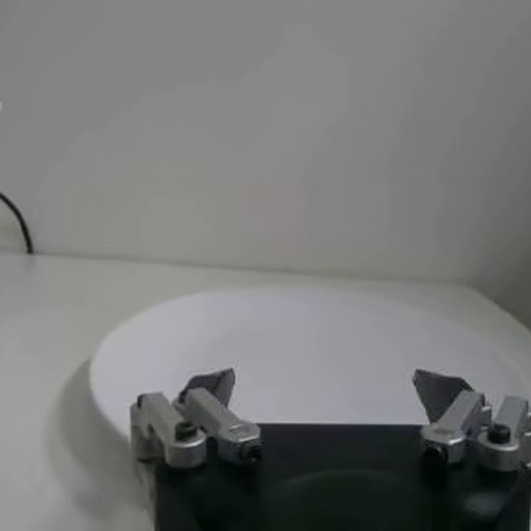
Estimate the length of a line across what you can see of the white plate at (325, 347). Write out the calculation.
True size ≈ 31.6 cm
Edges: (91, 366), (491, 349)
Apparent size = √((491 − 91)² + (366 − 349)²) = 400 px
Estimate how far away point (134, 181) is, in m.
0.636
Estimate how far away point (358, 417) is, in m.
0.324
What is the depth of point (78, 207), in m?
0.642
